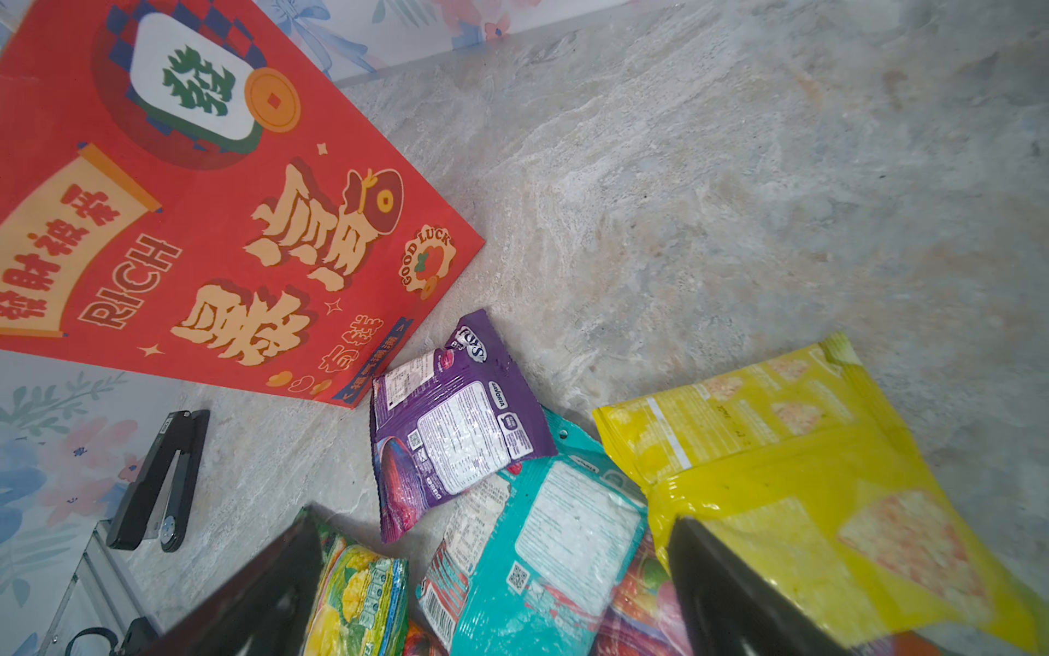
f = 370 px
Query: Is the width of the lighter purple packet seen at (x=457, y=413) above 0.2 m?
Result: no
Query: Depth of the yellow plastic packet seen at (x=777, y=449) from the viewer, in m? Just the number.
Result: 0.169
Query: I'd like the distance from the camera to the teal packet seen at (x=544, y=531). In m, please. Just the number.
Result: 0.222
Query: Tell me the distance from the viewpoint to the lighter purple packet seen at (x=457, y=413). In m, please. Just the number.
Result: 0.265
